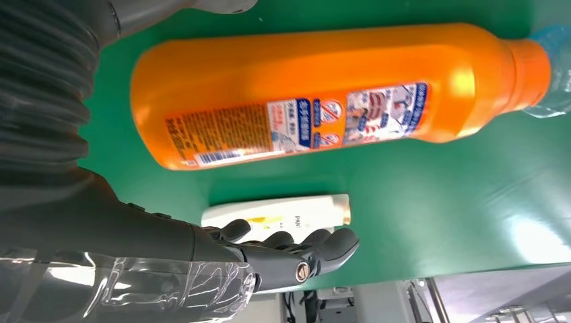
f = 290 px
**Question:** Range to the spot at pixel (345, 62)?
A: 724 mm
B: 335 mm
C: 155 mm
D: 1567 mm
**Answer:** C

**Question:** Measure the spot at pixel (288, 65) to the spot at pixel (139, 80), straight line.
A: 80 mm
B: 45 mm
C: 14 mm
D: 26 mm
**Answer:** A

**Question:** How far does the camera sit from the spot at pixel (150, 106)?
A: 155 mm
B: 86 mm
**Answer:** A

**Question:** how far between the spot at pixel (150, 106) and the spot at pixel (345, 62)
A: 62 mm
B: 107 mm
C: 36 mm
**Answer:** B

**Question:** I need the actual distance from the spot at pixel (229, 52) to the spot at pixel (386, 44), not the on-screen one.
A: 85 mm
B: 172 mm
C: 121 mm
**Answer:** A

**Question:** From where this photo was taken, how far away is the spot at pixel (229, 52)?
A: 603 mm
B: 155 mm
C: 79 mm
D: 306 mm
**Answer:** B

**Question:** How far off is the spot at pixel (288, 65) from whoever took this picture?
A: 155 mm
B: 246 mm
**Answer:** A

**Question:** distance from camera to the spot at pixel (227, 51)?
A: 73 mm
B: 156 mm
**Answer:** B

